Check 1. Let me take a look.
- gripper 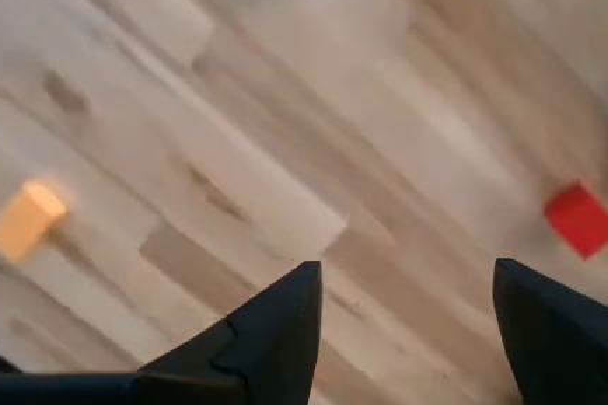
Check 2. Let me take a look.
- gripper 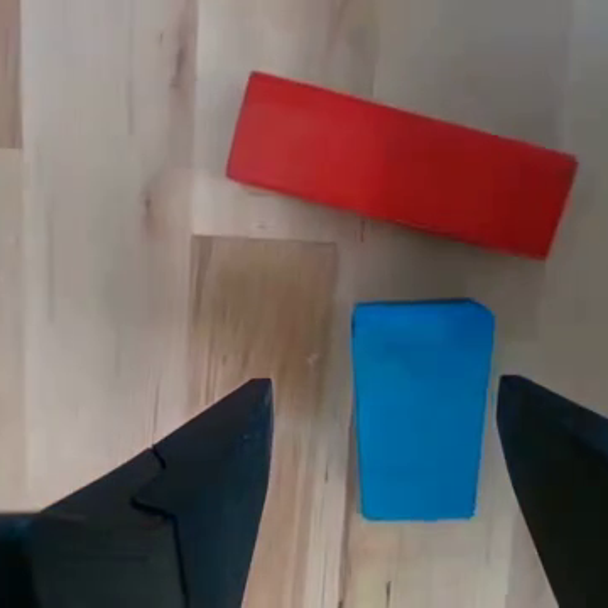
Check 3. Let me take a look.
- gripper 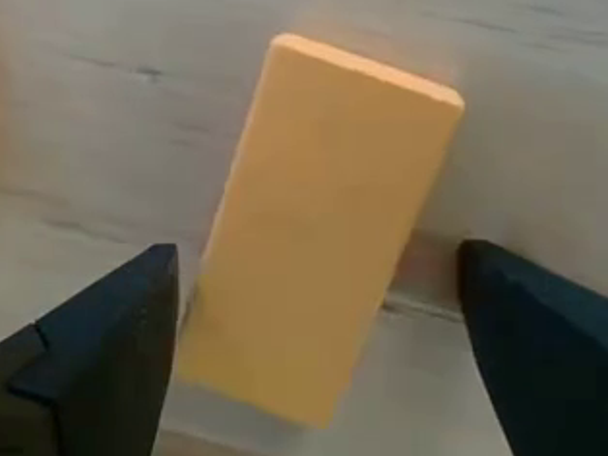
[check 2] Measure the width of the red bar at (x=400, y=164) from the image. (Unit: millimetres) Roughly 24 mm.
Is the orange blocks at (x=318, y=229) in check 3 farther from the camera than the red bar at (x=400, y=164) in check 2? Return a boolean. False
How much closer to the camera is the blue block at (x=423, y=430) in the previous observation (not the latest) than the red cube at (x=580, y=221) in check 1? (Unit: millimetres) 148 mm.
